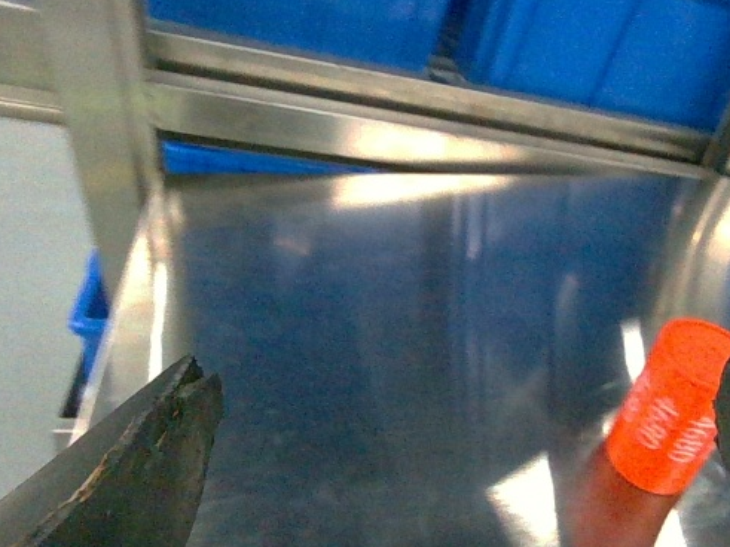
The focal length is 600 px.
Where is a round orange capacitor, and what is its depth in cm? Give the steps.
Location: (659, 445)
Opposite edges: (636, 486), (720, 327)
Span in pixels = sqrt((720 - 636)**2 + (486 - 327)**2) = 180 px
Actual span ~ 9.3 cm
Depth = focal length * actual span / span in pixels = 600 * 9.3 / 180 = 31.0 cm
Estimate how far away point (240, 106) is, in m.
0.502
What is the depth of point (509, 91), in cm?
60.9
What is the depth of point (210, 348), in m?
0.362
